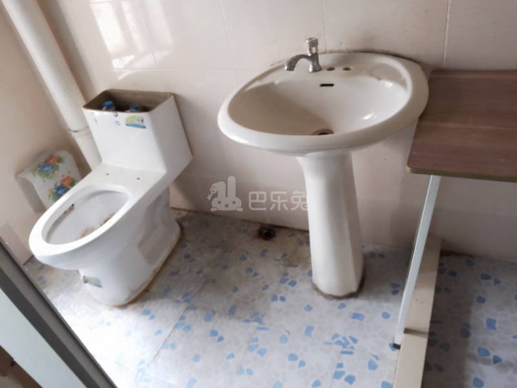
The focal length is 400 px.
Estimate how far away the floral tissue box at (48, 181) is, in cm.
196.8
